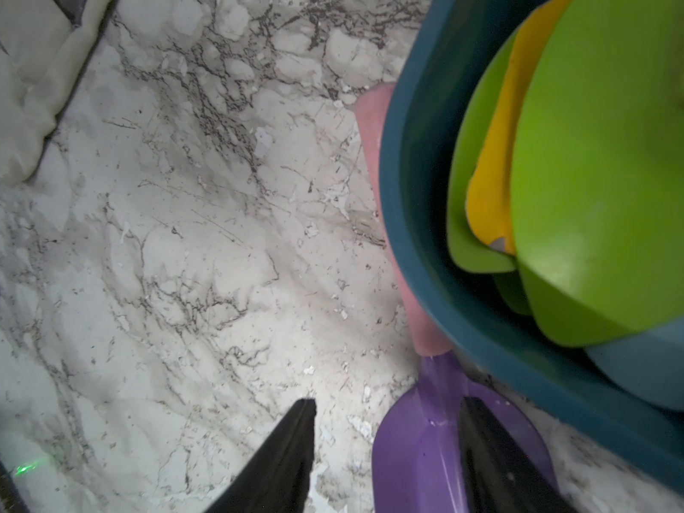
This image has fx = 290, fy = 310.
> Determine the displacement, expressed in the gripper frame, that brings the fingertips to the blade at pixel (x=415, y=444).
right: 1.5 centimeters, down: 3.6 centimeters, forward: 1.4 centimeters
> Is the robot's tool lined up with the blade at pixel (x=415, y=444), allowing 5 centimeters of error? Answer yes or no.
yes
